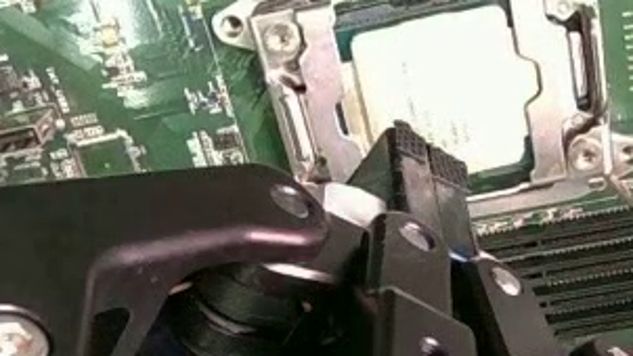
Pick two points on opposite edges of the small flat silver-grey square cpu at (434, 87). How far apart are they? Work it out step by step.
Actual span ≈ 4.8 cm
Edges: (344, 87), (537, 87)
Apparent span = 537 - 344 = 193 px
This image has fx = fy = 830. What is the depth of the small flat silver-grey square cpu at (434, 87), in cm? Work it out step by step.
Depth = focal length * actual span / apparent span = 830 * 4.8 / 193 = 20.6 cm
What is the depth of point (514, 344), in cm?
11.5
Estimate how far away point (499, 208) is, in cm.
22.7
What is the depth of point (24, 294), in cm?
7.9
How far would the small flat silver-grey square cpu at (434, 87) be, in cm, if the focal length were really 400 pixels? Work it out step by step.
Depth = focal length * actual span / apparent span = 400 * 4.8 / 193 = 9.9 cm
